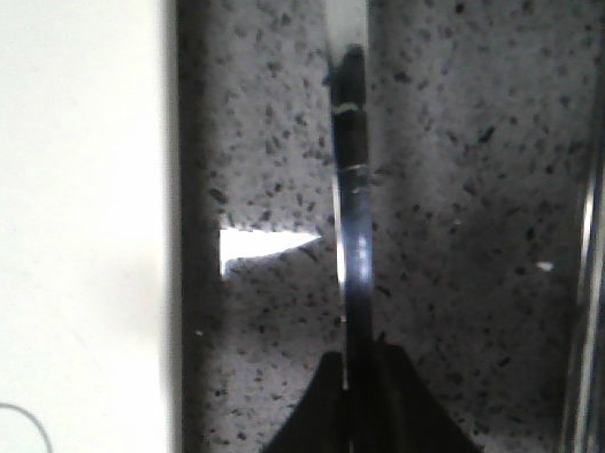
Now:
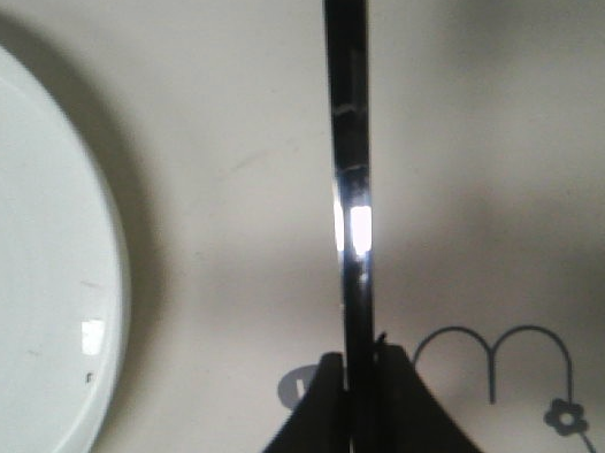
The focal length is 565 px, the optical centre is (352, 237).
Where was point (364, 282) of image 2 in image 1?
moved
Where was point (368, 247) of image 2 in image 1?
moved
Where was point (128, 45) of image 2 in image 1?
out of view
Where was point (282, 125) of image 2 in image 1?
out of view
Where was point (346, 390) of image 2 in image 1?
on the gripper
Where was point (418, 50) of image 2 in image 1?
out of view
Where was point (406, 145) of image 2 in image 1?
out of view
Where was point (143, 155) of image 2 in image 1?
out of view
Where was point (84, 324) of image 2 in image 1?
out of view
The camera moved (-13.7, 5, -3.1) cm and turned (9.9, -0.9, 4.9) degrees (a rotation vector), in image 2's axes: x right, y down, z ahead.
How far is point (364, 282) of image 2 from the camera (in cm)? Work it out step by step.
Match in image 1: it moved, so can't triangulate
Depth by eye: about 9.6 cm
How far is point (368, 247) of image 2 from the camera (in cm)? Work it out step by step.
Match in image 1: it moved, so can't triangulate
Depth by eye: about 9.4 cm
